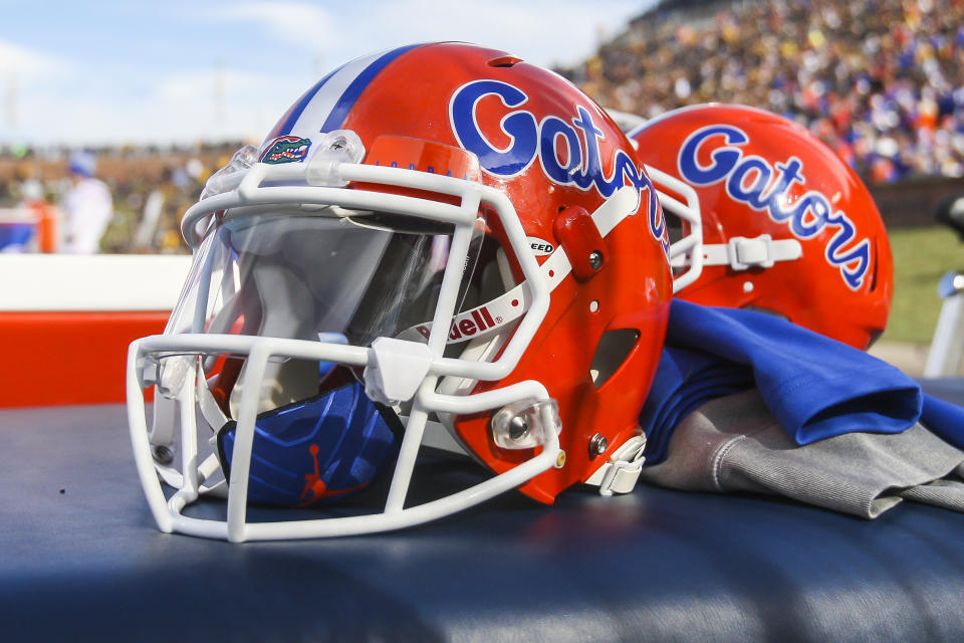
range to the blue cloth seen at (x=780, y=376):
88 centimetres
